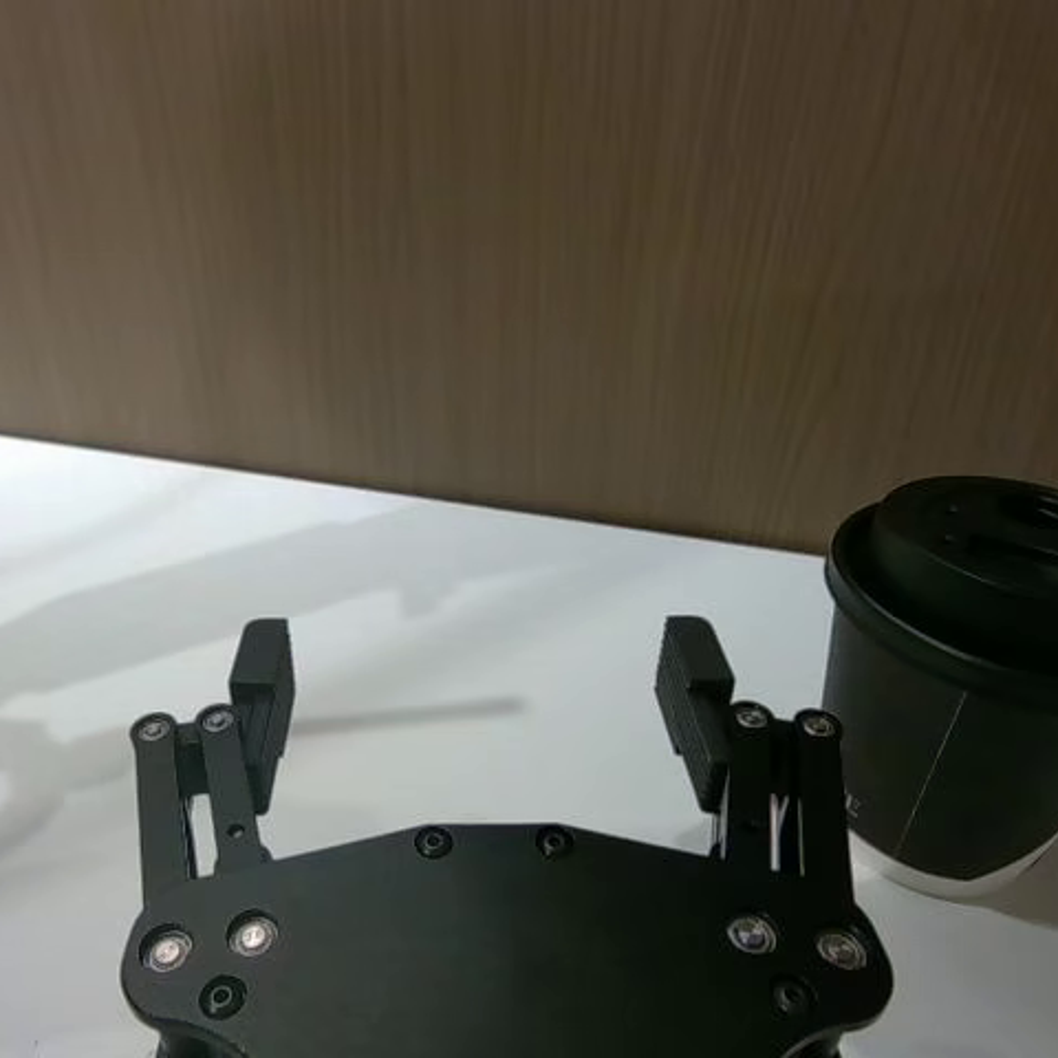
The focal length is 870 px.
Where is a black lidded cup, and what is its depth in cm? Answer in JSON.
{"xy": [986, 662], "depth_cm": 20.0}
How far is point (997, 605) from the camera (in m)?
0.20
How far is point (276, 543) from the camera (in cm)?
43.7
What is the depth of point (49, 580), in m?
0.41
